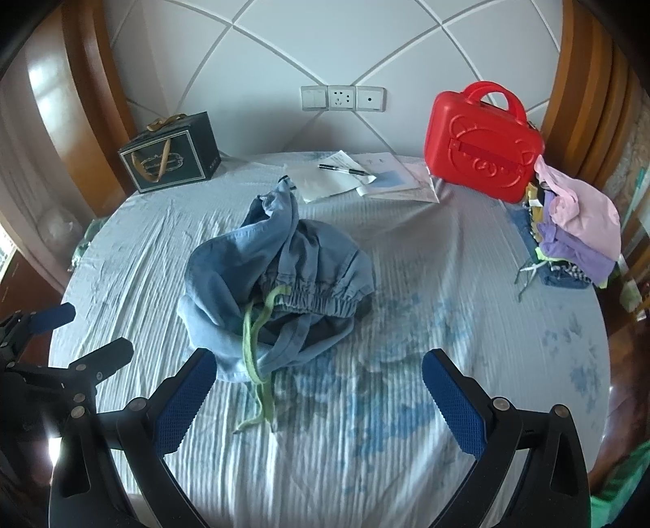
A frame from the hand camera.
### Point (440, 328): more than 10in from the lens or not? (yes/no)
yes

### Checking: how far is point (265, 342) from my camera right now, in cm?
Maybe 31.0cm.

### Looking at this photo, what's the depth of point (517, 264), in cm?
It's 39.9cm away.

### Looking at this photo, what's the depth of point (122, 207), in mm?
The depth is 589mm.

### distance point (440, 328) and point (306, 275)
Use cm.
Somewhere around 21.8cm.

